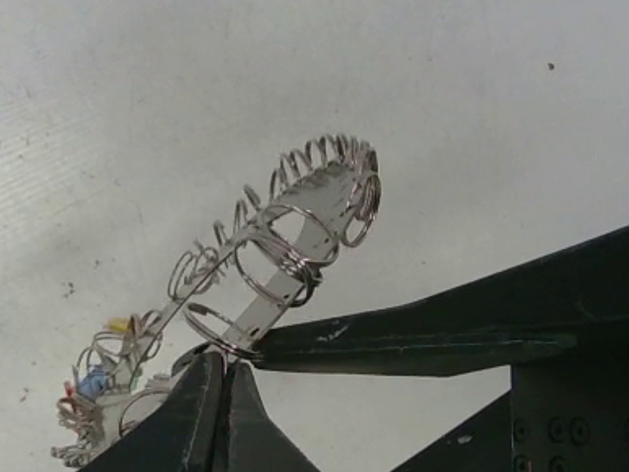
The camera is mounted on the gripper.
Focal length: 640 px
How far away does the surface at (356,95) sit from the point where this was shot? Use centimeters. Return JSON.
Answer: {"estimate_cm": 51}
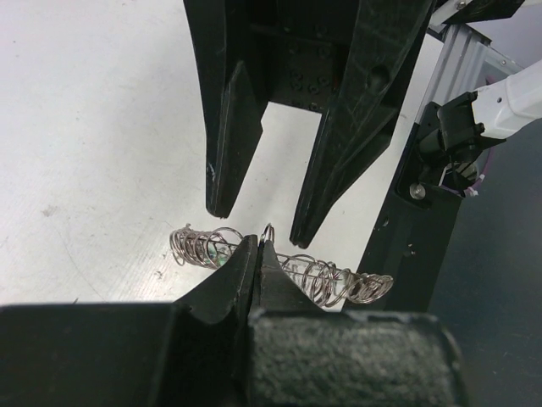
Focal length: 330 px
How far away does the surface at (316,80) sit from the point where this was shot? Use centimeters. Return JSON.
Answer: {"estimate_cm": 17}
